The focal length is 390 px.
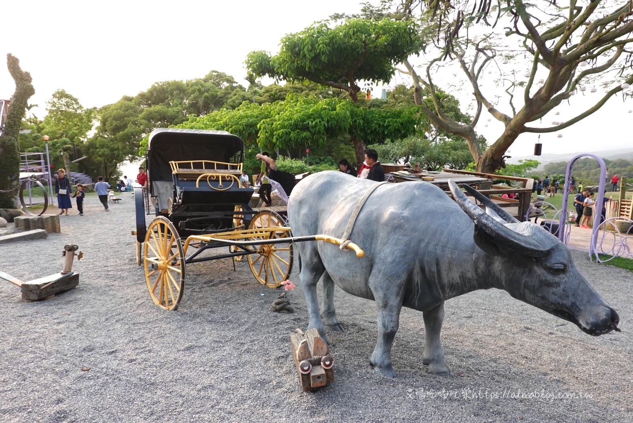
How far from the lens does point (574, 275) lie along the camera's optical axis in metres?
2.09

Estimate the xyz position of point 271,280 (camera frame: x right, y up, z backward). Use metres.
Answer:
(-0.70, -1.07, -6.04)

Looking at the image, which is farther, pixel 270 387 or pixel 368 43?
pixel 368 43

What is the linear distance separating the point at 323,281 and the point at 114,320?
93.1 inches

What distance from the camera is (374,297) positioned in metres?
2.76

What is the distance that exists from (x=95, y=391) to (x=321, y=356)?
65.9 inches

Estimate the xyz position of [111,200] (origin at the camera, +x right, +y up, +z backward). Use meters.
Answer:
(-10.60, 0.58, -20.14)

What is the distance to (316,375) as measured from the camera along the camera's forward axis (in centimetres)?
267

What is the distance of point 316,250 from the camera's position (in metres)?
3.40

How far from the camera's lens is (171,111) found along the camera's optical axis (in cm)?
2869

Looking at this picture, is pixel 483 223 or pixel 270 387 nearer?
pixel 483 223

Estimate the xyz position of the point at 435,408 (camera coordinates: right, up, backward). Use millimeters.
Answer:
(774, -1276, -2520)

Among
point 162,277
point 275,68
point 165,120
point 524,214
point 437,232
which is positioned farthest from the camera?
point 165,120

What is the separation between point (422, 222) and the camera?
2566 millimetres

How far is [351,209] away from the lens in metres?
2.98

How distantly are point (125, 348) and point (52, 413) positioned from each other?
0.98 meters

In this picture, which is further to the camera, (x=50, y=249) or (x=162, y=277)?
(x=50, y=249)

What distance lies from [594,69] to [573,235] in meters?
7.06

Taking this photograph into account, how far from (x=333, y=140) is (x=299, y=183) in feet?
65.4

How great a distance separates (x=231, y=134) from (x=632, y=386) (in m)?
5.65

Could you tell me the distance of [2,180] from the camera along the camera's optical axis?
12102 mm

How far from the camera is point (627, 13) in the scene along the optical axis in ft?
27.9

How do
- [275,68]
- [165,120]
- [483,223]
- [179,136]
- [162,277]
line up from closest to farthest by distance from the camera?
[483,223] < [162,277] < [179,136] < [275,68] < [165,120]
